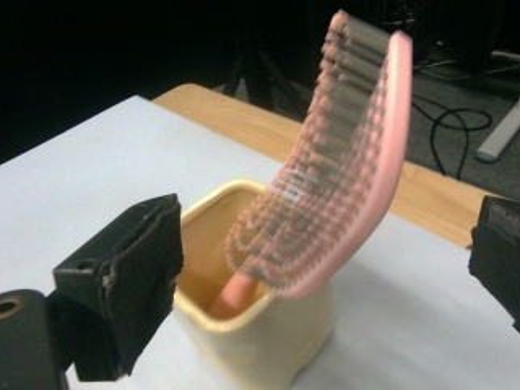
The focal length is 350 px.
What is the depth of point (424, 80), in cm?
170.7
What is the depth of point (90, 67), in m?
1.136
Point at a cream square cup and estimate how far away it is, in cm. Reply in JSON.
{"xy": [255, 342], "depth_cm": 16.5}
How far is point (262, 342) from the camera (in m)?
0.168
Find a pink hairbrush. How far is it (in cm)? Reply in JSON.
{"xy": [353, 163], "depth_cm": 11.0}
